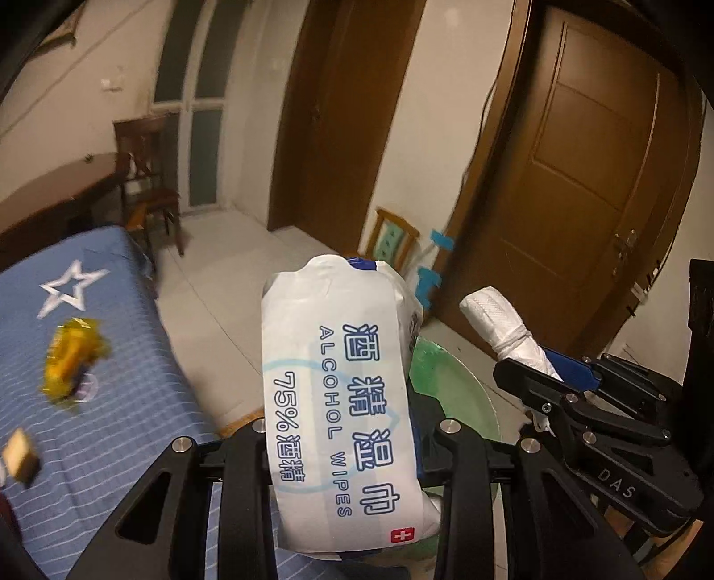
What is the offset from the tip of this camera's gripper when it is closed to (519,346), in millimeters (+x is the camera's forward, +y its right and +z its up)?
(6, 93, 10)

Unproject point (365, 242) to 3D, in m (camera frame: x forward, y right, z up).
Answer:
(1.395, 0.047, 0.318)

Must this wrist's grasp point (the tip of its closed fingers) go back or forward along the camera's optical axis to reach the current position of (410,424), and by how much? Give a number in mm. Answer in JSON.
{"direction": "back", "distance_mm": 57}

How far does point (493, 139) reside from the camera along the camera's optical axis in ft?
2.659

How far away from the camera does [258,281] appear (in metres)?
1.481

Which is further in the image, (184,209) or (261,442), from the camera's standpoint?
(184,209)

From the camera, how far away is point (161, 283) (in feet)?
4.155

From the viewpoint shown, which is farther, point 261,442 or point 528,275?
point 528,275

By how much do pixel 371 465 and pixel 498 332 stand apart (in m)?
0.110

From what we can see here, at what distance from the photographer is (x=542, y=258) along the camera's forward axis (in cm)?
104.1

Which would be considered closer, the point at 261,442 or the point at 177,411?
the point at 261,442

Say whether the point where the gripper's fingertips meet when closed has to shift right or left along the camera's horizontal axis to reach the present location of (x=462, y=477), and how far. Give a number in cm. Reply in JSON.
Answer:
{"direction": "right", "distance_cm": 2.8}

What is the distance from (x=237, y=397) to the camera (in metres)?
0.930

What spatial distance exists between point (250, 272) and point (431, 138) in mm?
1208

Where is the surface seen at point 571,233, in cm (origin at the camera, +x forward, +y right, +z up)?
(90.4, 94.7, 31.2)

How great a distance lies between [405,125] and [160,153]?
5.316ft

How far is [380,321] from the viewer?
3.25 inches

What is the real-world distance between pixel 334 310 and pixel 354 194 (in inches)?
64.68

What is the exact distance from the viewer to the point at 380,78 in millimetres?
1125

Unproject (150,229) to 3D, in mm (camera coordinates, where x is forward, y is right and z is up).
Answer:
(1603, -1570, 564)

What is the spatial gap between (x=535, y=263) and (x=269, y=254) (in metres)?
1.541

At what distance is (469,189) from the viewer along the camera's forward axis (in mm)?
958

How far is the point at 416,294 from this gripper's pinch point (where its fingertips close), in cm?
120.0

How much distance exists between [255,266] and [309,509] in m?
1.659

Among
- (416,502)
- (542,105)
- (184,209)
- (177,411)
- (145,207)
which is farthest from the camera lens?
(184,209)

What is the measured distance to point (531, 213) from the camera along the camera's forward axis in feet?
3.287

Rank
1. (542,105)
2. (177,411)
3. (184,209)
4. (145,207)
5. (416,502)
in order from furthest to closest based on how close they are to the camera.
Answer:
1. (184,209)
2. (145,207)
3. (542,105)
4. (177,411)
5. (416,502)
